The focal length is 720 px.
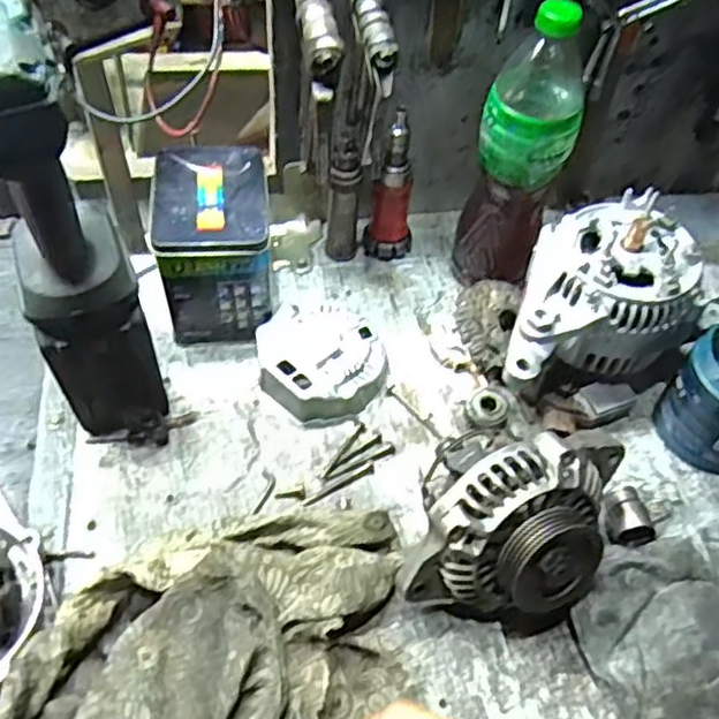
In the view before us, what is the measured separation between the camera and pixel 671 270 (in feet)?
1.830

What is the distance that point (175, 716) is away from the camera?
16.77 inches

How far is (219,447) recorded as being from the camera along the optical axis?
592 millimetres

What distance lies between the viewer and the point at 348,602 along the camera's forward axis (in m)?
0.481

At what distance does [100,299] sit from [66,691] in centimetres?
25.5

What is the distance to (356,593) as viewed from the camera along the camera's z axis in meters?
0.486

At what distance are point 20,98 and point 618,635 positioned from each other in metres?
0.490

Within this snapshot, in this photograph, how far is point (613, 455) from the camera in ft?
1.668

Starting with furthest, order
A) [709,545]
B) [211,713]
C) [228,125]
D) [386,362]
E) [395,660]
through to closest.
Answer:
[228,125], [386,362], [709,545], [395,660], [211,713]

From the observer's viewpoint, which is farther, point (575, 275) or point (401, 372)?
point (401, 372)

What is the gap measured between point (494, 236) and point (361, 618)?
0.355 metres

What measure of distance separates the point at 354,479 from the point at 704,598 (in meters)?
0.271

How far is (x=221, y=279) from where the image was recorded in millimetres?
596

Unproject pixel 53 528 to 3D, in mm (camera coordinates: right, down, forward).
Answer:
(-232, 128, 544)

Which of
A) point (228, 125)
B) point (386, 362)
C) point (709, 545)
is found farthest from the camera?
point (228, 125)

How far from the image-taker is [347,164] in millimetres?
649

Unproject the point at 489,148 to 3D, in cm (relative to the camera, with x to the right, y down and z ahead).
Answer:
(10.7, -17.5, 59.4)

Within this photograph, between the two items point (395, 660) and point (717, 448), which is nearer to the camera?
point (395, 660)

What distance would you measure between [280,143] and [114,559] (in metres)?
0.398

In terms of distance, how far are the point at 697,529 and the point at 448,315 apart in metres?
0.272

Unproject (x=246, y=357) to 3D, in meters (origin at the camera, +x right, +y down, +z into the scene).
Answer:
(-0.103, -0.002, 0.649)

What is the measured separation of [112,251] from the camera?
19.27 inches

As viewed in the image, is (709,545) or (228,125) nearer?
(709,545)
